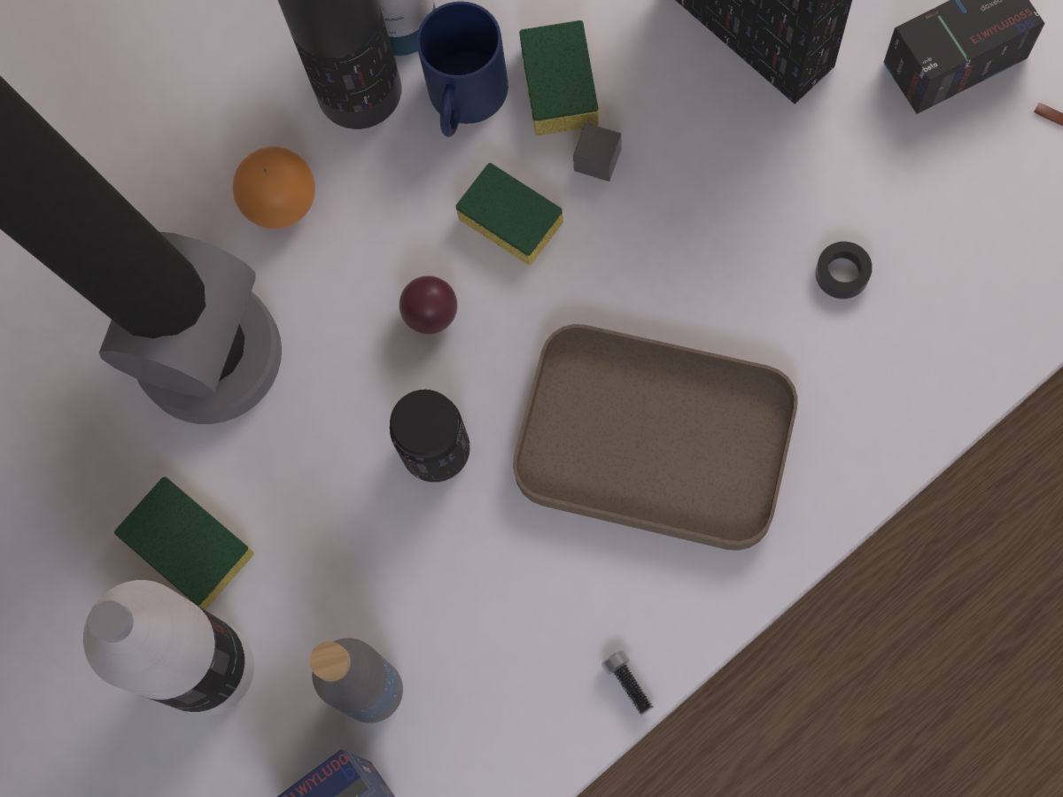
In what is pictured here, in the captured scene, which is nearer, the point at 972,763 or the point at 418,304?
the point at 418,304

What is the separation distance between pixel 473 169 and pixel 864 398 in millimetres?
451

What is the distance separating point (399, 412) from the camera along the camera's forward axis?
1.490m

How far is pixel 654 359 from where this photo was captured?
5.236 ft

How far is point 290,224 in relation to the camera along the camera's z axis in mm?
1627

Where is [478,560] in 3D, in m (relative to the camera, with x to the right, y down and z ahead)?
(-0.050, 0.153, 1.554)

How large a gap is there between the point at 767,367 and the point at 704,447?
0.097 meters

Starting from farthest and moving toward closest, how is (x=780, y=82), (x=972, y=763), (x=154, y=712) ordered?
(x=972, y=763) > (x=780, y=82) > (x=154, y=712)

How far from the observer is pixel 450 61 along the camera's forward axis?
1694mm

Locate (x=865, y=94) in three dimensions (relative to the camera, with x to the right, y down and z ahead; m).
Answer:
(0.337, -0.307, 1.664)

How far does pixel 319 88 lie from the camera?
5.296 feet

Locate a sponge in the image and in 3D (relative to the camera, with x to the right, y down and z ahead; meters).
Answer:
(559,77), at (0.028, -0.320, 1.642)

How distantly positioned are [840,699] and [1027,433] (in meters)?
0.476

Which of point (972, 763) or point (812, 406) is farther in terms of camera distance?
point (972, 763)

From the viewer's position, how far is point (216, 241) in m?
1.658

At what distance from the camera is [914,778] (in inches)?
89.09

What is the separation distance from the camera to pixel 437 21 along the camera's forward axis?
1620 mm

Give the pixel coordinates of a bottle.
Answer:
(166, 649)

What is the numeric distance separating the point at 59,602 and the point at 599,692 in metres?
0.519
